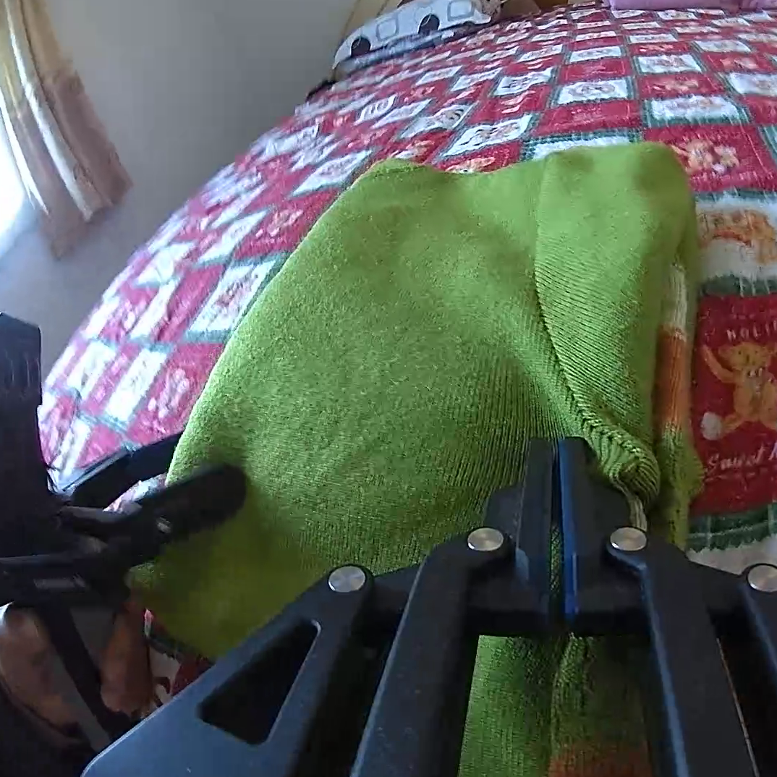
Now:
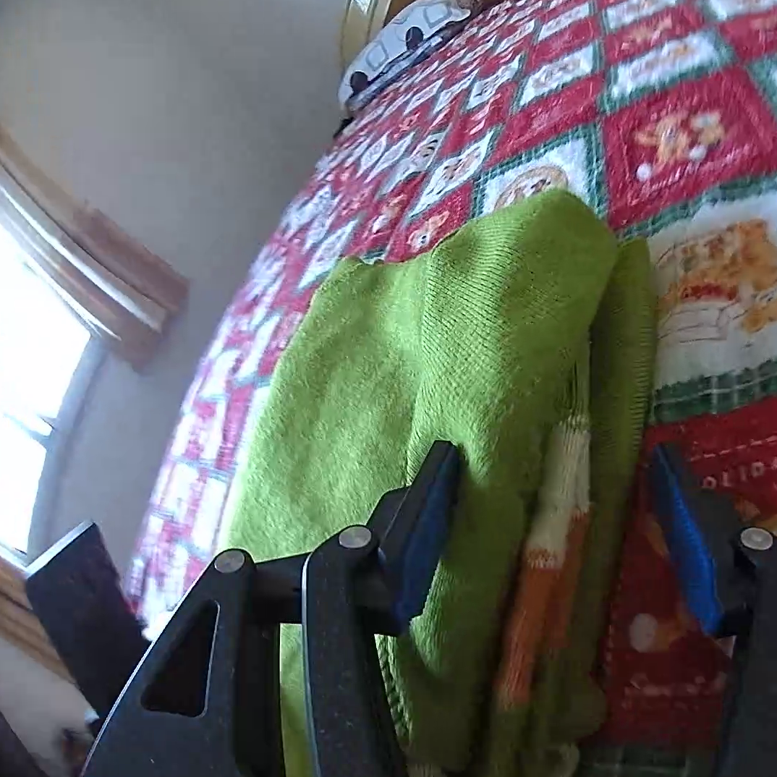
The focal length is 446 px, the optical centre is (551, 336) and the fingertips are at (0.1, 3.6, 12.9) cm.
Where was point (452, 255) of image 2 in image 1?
[567, 159]
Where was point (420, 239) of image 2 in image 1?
[461, 171]
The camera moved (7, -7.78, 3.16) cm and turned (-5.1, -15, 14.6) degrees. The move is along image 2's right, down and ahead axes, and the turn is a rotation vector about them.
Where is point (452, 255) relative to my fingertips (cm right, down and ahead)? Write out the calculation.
In image 1: (567, 159)
Lens distortion: small
Without the rotation = (567, 159) rotated by (5.1, 15, -14.6) degrees = (635, 91)
Parallax in x = 635 - 452 = 183 px
Pixels from centre = 635 - 551 = 84 px
Depth = (focal length * move right - pixels from centre * move ahead) / parallax = (446 * 7 - 84 * 3.16) / 183 = (3122 - 265.44) / 183 = 2856.56 / 183 = 15.6 cm
Right of the camera ≈ -3.6 cm
Down from the camera ≈ -2.9 cm
Offset = (right, down, depth) - fingertips = (-3.6, -2.9, 15.6) - (0.1, 3.6, 12.9) = (-3.7, -6.5, 2.7) cm
Between the fingers? no
